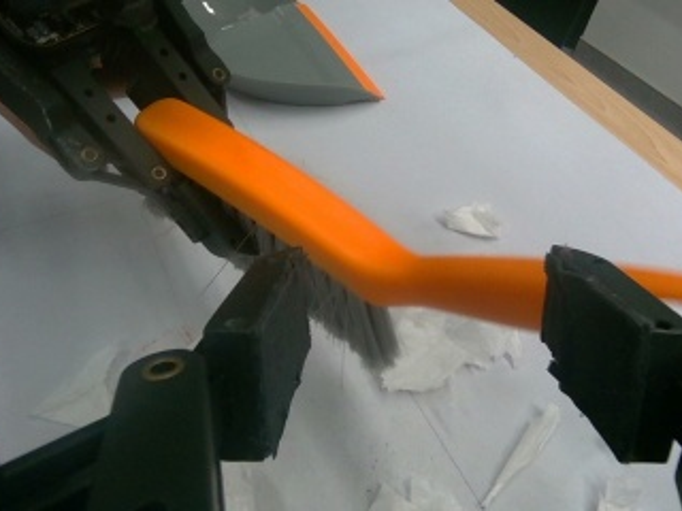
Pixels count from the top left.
In this photo, does the slim handle @ <489, 288> lie less than 200 mm from the point the shot was taken from?
[A] Yes
[B] No
Answer: A
What depth would a depth sensor at the camera report for pixel <627, 380>?
[A] 627 mm
[B] 67 mm
[C] 142 mm
[D] 298 mm
Answer: B
Is pixel <608, 309> more in the foreground than pixel <574, 429>?
[A] No
[B] Yes
Answer: B
Which is further off, pixel <559, 469> or pixel <186, 165>?
[A] pixel <559, 469>
[B] pixel <186, 165>
Answer: A
Please report the distance between the lens and pixel <269, 411>.
[A] 50 mm
[B] 34 mm
[C] 74 mm
Answer: C
Estimate depth: pixel <273, 463>.
[A] 225 mm
[B] 435 mm
[C] 840 mm
Answer: A
